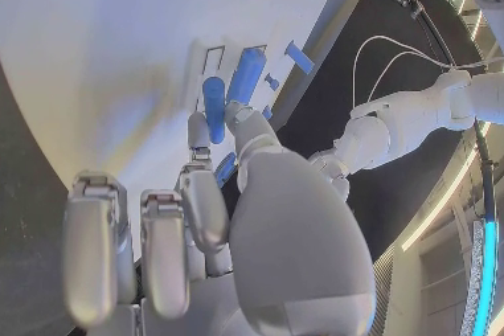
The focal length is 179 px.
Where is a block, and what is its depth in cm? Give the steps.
Pixel: (244, 76)
Endpoints: (236, 70), (258, 80)
Size in the image = √((258 - 236)² + (80 - 70)²) = 24 px
Physical size ≈ 2.1 cm
Depth = focal length × physical size / size in the image = 179 × 2.1 / 24 = 15.7 cm
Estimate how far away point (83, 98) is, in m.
0.07
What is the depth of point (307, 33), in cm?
27.6
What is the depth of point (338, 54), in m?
0.58
